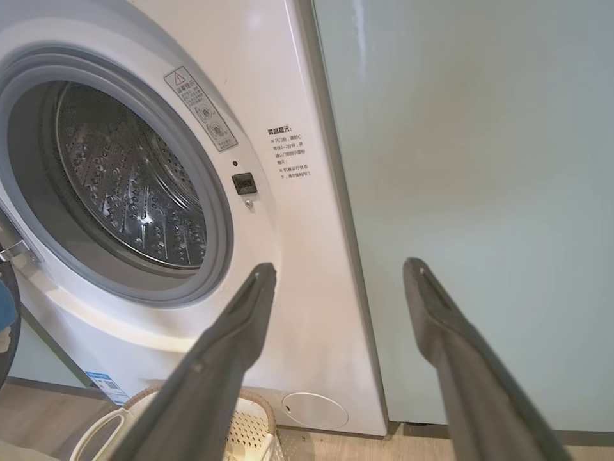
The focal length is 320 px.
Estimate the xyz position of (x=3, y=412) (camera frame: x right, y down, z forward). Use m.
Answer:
(-0.752, 0.450, 0.801)

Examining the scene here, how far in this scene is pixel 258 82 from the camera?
26.3cm

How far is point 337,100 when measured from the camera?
25.2 centimetres

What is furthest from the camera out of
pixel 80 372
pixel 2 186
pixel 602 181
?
pixel 80 372

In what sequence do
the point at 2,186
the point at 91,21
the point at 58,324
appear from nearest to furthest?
the point at 91,21, the point at 2,186, the point at 58,324

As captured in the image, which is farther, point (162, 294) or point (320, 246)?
point (162, 294)

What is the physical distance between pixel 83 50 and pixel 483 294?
0.47 m

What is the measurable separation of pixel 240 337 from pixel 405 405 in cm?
45.9

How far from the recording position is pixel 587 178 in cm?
22.6

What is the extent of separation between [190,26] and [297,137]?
0.393 ft

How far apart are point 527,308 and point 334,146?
26.4cm

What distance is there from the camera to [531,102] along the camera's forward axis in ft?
0.69

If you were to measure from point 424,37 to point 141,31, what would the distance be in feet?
0.80

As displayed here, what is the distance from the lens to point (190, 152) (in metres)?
0.34

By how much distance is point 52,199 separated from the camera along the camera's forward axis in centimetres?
49.3

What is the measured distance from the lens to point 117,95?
326 millimetres

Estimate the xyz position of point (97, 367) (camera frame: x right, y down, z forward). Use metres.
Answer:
(-0.406, 0.267, 0.639)

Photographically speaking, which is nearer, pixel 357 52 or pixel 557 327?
pixel 357 52

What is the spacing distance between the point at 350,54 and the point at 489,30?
9.9 centimetres

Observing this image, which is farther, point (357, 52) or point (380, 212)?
point (380, 212)

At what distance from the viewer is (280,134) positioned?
0.923ft

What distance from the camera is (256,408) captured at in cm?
50.7

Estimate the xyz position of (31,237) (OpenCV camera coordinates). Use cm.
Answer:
(-41.3, 1.1, 49.9)
